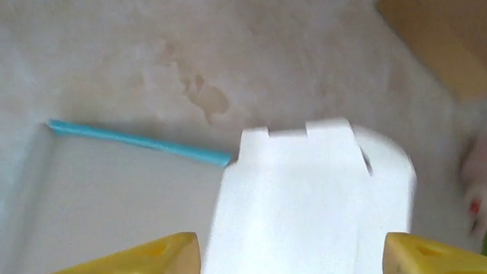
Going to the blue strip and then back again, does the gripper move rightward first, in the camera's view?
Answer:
No
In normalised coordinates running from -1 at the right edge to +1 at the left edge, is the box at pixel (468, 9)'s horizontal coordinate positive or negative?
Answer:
Negative
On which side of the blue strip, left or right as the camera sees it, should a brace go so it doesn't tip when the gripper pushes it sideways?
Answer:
Left
